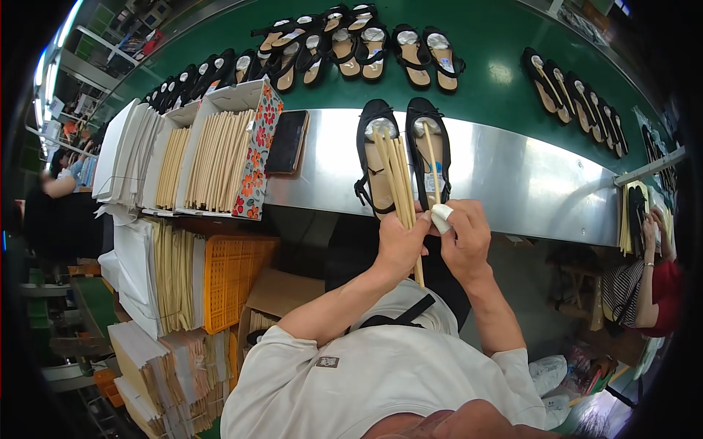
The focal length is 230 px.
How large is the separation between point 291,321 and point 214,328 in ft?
2.162

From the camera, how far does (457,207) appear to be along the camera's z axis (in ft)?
0.989

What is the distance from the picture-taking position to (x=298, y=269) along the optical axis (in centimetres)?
128.9

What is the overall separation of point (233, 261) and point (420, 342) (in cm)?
82.1

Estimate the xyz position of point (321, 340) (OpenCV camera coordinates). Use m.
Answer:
(-0.049, 0.223, 0.358)

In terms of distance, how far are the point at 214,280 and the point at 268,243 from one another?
0.433 meters

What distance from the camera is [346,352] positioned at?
0.941 feet

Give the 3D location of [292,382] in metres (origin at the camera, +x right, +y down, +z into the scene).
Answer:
(-0.067, 0.196, 0.206)

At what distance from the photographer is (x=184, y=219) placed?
79.5cm

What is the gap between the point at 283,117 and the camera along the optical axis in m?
0.510

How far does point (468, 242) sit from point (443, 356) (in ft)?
0.554

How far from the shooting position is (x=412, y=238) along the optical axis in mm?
321

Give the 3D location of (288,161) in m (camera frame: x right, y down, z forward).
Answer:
(-0.149, -0.135, 0.529)

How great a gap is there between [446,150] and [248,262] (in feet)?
3.127

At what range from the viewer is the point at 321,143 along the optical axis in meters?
1.528

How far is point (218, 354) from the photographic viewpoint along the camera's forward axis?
821mm

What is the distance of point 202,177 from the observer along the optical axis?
1.483 ft

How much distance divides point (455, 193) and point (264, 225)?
4.097ft
